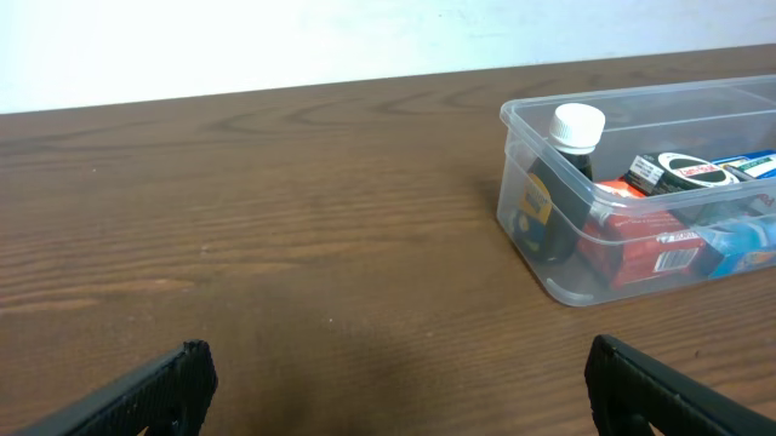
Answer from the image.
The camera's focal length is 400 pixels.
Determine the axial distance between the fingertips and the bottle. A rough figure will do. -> ~166 millimetres
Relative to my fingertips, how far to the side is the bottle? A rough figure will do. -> Right: 104 millimetres
